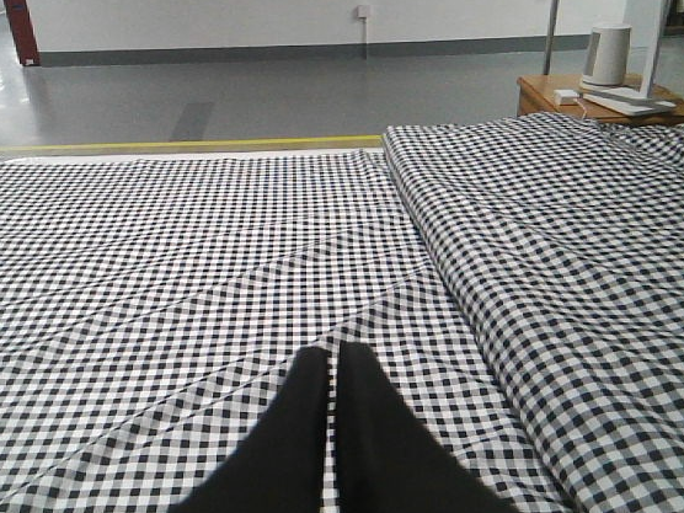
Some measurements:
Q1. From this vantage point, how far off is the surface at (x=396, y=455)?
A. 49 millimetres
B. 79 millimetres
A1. B. 79 millimetres

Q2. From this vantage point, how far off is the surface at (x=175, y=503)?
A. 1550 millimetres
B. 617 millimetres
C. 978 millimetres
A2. B. 617 millimetres

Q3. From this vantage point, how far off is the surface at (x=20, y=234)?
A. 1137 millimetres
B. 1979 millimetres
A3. A. 1137 millimetres

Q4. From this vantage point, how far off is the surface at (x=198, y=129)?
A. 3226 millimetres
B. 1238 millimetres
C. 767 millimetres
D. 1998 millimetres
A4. A. 3226 millimetres

